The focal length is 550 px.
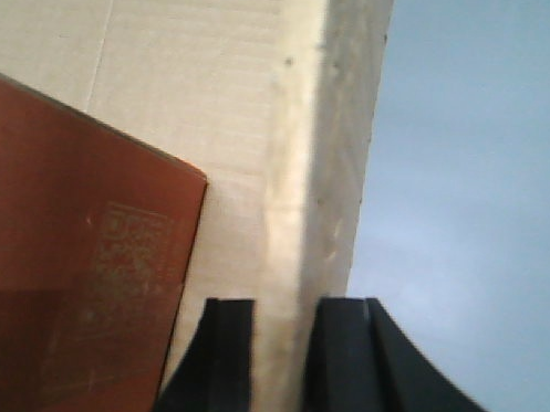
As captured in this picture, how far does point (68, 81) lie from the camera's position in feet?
0.97

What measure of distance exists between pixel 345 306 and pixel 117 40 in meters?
0.24

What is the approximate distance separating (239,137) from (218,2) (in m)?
0.07

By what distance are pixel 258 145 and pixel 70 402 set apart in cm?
13.9

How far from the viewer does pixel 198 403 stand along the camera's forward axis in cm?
8.2

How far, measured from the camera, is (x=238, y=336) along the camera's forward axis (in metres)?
0.10

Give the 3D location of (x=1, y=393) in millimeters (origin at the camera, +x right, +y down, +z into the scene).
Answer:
(-72, 50, 149)

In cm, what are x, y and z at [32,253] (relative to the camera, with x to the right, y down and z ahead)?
(-6.8, 1.3, 15.6)

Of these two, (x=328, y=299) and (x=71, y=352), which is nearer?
(x=328, y=299)

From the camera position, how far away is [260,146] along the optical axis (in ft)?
0.88

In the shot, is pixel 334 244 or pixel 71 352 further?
pixel 71 352

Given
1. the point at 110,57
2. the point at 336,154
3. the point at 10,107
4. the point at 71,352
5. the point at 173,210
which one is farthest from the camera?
the point at 110,57

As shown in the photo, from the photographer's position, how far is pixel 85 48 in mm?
296

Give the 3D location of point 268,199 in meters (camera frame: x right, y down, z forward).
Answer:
(-0.001, -0.001, 0.091)

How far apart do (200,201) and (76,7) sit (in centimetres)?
13.6

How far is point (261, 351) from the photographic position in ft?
0.29

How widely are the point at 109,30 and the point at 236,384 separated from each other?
0.26 metres

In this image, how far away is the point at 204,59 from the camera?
0.921ft

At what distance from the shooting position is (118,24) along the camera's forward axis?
0.964 ft

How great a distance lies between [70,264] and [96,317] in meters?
0.03

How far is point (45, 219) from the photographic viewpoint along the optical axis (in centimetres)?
15.8

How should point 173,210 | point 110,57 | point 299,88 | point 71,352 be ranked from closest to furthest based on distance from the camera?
point 299,88 < point 71,352 < point 173,210 < point 110,57

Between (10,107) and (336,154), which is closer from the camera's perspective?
(336,154)
